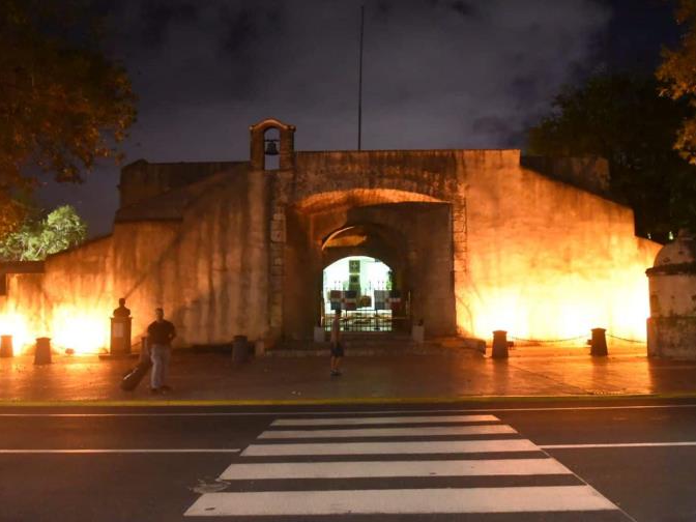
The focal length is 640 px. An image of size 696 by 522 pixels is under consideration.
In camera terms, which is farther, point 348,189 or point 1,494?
point 348,189

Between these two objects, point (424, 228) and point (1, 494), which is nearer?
point (1, 494)

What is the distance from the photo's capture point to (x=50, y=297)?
22.7 meters

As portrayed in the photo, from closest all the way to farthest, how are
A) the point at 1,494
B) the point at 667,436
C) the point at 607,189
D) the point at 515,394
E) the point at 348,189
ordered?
the point at 1,494
the point at 667,436
the point at 515,394
the point at 348,189
the point at 607,189

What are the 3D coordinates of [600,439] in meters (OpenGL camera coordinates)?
(3.04, -2.15, -7.77)

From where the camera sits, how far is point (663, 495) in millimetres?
5422

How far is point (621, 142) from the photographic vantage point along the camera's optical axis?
31.0 meters

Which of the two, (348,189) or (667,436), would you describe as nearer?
(667,436)

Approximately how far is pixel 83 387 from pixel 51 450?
6.63 meters

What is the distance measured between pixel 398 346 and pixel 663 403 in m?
11.2

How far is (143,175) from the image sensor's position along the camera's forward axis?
30032 millimetres

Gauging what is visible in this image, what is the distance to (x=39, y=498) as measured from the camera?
557 cm

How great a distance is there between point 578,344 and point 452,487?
59.1 feet

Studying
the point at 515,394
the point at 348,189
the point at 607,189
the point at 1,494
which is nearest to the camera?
the point at 1,494

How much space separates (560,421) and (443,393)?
346 centimetres

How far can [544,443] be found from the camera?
759cm

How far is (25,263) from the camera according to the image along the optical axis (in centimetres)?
3077

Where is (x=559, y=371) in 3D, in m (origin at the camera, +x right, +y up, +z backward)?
(5.18, -2.69, -15.74)

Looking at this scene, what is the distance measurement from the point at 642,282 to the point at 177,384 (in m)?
16.4

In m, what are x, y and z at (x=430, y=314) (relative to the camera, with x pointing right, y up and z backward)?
(3.00, -1.94, -23.43)

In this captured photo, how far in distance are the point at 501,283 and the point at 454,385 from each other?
969 cm

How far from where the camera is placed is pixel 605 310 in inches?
883

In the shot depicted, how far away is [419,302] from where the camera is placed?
79.5 ft
